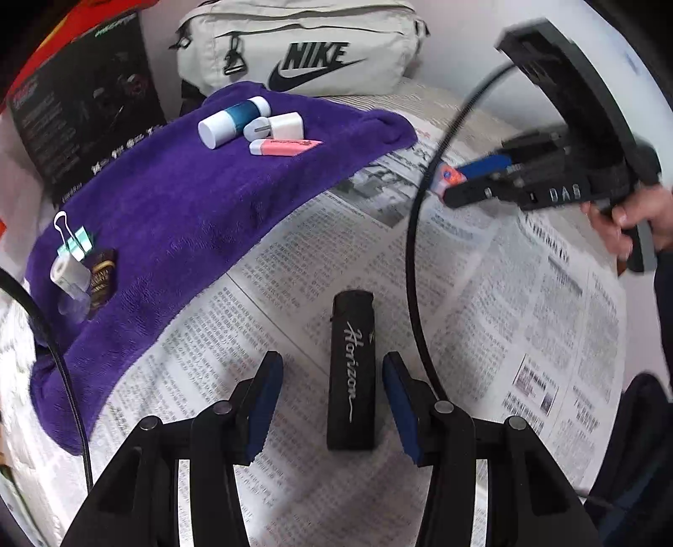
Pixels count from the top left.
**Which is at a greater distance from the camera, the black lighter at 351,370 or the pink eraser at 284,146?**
The pink eraser is further away.

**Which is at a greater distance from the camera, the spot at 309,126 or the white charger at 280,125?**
The spot at 309,126 is further away.

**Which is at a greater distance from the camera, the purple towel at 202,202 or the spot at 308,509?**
The purple towel at 202,202 is further away.

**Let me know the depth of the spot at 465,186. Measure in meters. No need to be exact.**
It's 0.16 m away.

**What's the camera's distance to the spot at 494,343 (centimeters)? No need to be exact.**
Estimated at 12 cm.

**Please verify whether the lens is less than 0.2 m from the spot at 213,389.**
yep

